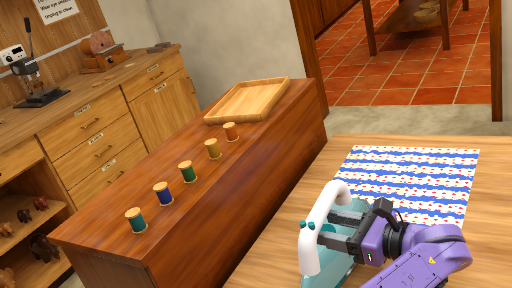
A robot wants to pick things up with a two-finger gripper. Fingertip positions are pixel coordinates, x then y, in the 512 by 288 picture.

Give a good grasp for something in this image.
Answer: [[178, 180], [200, 172]]

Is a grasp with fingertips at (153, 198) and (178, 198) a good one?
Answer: Yes

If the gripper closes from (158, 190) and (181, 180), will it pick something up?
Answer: No

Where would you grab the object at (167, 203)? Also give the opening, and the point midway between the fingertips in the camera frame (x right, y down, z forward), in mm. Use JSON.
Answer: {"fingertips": [[153, 203], [177, 193]], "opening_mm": 50, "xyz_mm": [-180, 109, 877]}

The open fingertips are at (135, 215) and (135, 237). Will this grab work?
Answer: Yes

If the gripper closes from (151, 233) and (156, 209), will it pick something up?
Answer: No

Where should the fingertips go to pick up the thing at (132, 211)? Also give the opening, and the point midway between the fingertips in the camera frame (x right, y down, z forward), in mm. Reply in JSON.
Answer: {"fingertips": [[126, 231], [151, 219]], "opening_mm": 49, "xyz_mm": [-217, 151, 817]}

